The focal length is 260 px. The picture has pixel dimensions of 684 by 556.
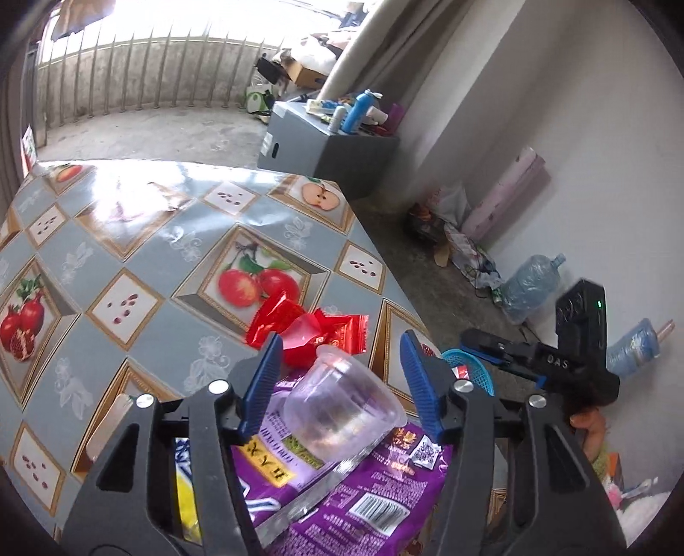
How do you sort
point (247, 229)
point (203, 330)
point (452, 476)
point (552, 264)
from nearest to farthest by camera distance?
point (452, 476) → point (203, 330) → point (247, 229) → point (552, 264)

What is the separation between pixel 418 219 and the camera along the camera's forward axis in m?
1.34

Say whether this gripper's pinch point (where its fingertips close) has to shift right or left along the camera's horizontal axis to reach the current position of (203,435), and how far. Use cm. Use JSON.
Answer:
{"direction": "left", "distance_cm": 3.6}

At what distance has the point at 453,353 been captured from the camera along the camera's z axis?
696mm

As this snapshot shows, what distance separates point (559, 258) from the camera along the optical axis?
1098 millimetres

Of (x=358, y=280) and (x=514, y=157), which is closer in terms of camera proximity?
(x=358, y=280)

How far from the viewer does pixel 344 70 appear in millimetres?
1014

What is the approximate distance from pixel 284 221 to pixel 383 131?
1001mm

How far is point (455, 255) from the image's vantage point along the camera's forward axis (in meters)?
1.38

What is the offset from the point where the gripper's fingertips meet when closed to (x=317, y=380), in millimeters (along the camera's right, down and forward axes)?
(-17, 34, 28)

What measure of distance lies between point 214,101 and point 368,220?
163.2cm

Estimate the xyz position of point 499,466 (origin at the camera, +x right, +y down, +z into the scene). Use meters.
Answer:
(0.197, 0.246, 0.220)

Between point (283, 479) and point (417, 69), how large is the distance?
1.63m

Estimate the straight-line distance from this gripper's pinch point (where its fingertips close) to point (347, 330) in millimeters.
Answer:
118

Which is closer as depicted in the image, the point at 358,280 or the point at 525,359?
the point at 525,359

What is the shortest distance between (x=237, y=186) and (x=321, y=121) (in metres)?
0.72

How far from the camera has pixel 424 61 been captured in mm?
1043

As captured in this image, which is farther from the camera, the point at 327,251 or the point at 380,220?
the point at 380,220

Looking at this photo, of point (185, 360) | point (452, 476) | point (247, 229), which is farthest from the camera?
point (247, 229)

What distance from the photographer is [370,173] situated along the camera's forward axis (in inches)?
50.86

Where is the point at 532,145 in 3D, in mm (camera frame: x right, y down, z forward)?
(1171, -789, 1185)

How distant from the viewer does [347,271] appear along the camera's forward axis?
33.8 cm

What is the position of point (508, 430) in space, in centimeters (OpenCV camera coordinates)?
(5.1, 4.9, 5.9)

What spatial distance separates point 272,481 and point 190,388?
0.10 m

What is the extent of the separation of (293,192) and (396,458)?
14.96 inches

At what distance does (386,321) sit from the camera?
1.017 ft

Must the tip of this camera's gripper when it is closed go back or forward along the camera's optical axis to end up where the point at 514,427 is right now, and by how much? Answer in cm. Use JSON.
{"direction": "back", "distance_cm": 7.2}
